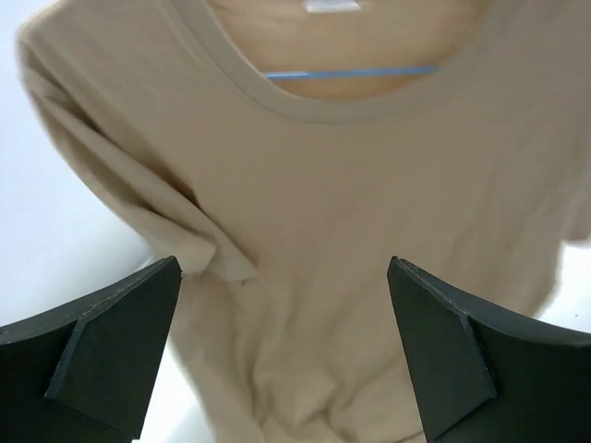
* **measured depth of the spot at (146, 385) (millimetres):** 117
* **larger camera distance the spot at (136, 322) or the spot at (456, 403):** spot at (136, 322)
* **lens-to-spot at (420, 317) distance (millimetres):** 111
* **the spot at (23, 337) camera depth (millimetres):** 71
